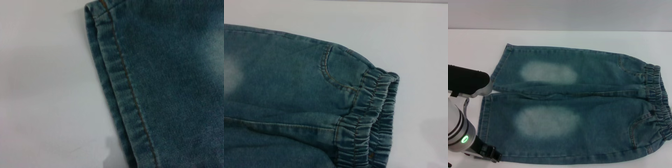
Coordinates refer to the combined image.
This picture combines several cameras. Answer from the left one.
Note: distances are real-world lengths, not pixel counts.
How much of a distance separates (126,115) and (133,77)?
36 millimetres

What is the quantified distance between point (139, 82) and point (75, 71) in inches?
2.47

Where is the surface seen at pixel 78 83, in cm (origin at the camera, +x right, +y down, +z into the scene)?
(-3.0, -0.1, 20.6)

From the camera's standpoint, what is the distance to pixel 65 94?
0.675 feet

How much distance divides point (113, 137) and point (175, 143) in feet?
0.182

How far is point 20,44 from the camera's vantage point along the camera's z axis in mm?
214

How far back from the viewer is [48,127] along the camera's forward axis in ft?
0.669

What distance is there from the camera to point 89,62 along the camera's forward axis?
0.681 ft

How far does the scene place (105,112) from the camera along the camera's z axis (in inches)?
7.94

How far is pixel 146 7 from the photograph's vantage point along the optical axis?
0.673 feet

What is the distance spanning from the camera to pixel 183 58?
20.0cm

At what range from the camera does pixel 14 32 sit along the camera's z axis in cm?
21.6

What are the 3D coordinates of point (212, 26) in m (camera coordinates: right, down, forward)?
(0.094, -0.054, 0.197)

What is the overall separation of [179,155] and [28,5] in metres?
0.204
